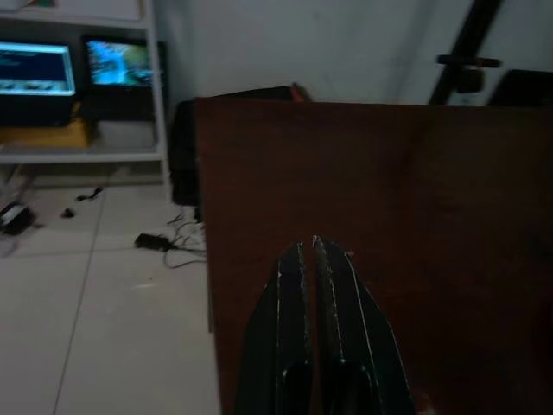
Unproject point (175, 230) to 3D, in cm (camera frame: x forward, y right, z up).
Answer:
(115.4, -34.1, -7.9)

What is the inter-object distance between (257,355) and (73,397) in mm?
962

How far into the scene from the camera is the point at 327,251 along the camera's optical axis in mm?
95

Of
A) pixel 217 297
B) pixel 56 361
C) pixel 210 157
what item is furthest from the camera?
pixel 56 361

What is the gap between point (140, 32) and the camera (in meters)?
1.115

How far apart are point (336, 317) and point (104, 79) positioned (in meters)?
1.320

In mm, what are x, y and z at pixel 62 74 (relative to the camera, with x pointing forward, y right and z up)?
(1112, -686, 412)

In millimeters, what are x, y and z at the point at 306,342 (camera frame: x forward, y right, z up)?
(72, 5, -28)

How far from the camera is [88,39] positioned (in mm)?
1093

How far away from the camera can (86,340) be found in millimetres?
888

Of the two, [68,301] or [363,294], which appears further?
[68,301]

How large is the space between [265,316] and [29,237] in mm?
1244

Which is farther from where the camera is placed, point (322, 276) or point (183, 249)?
point (183, 249)

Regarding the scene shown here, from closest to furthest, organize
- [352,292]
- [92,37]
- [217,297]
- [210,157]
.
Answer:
[352,292] → [217,297] → [210,157] → [92,37]

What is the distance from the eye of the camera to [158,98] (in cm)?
103.6

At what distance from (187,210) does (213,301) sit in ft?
3.179

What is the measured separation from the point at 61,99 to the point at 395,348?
1.325m

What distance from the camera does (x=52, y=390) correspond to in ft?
2.661

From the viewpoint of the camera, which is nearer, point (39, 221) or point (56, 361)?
point (56, 361)

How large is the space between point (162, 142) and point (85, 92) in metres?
0.342

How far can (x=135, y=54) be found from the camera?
1137mm

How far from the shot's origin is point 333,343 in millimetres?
69

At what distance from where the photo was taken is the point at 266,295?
0.087m
